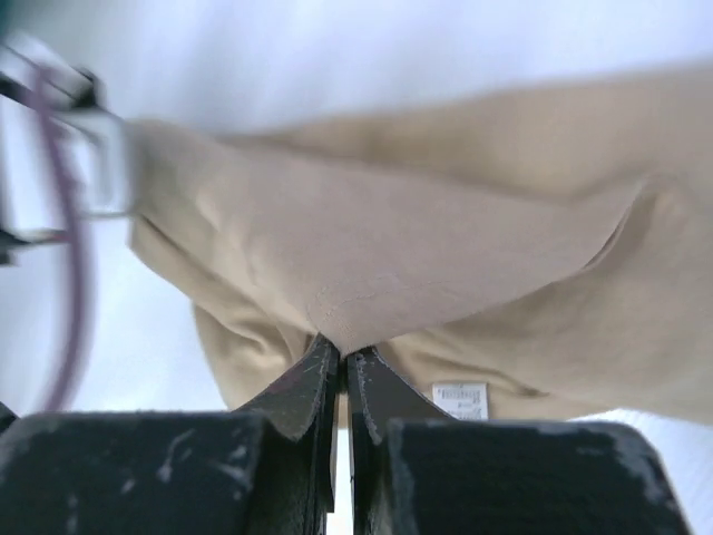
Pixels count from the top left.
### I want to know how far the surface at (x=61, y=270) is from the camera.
36.6 centimetres

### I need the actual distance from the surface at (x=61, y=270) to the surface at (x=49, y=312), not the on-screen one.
4.1 centimetres

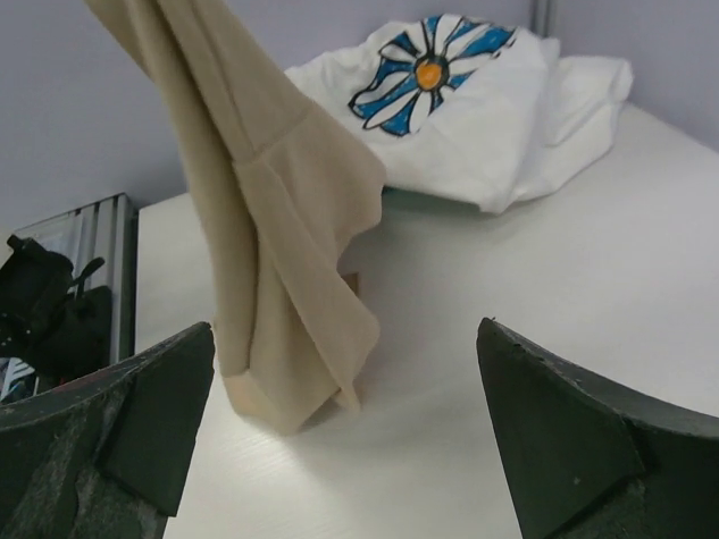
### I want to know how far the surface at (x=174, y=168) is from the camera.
70.2 centimetres

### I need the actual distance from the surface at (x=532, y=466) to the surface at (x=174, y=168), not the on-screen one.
71.5 centimetres

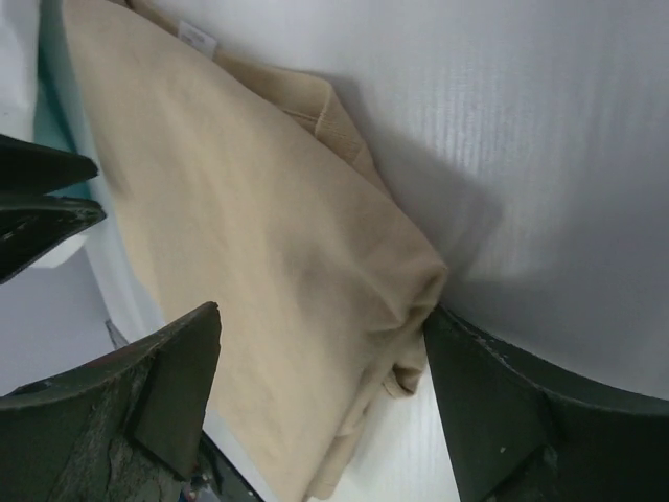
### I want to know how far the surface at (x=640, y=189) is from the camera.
8.8 centimetres

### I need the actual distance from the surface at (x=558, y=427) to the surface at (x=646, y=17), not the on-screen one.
7.8 centimetres

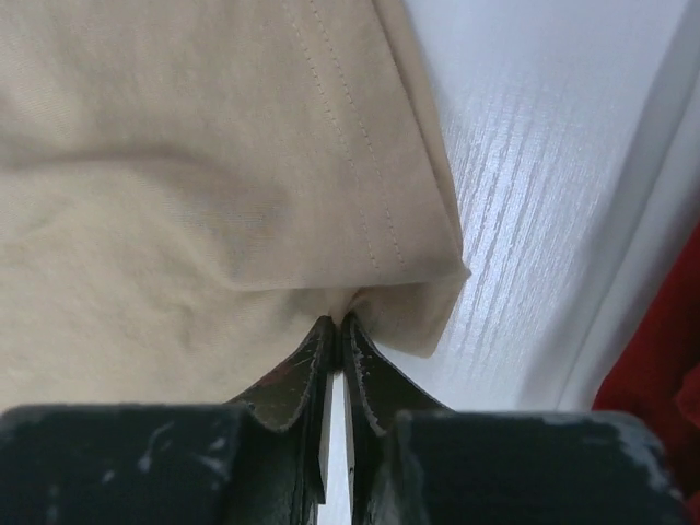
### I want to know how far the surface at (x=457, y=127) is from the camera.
11.8 centimetres

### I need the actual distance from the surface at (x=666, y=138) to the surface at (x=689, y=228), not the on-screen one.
2.5 centimetres

